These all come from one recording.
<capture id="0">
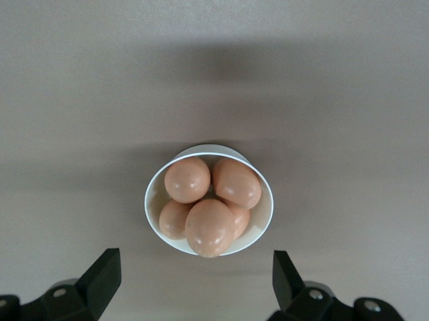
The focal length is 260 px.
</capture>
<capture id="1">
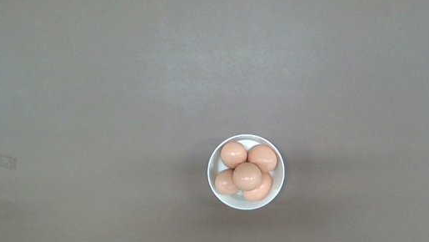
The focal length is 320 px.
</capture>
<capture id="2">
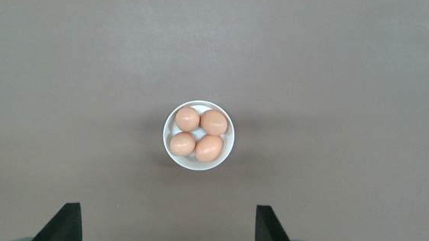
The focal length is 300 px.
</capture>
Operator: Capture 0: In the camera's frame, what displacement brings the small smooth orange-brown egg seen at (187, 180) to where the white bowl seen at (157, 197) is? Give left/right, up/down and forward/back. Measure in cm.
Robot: left 3.3, down 2.0, forward 3.4
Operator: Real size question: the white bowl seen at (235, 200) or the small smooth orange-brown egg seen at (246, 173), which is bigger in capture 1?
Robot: white bowl
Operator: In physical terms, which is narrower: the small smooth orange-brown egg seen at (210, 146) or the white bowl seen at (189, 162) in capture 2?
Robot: small smooth orange-brown egg
